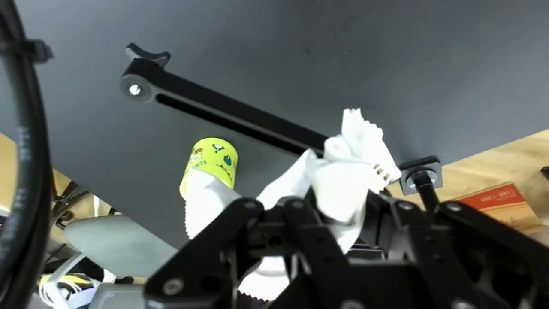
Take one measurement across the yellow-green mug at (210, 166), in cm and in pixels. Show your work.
Actual span ≈ 8.3 cm
Endpoints: (187, 163), (235, 170)
Span in pixels = sqrt((235 - 187)^2 + (170 - 163)^2) = 49 px
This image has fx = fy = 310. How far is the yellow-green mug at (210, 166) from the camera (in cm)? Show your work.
Depth = focal length * actual span / span in pixels = 310 * 8.3 / 49 = 52.5 cm
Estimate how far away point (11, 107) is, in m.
0.544
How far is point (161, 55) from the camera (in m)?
0.255
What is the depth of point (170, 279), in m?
0.085
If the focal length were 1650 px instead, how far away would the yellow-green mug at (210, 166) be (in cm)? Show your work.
Depth = focal length * actual span / span in pixels = 1650 * 8.3 / 49 = 279.5 cm
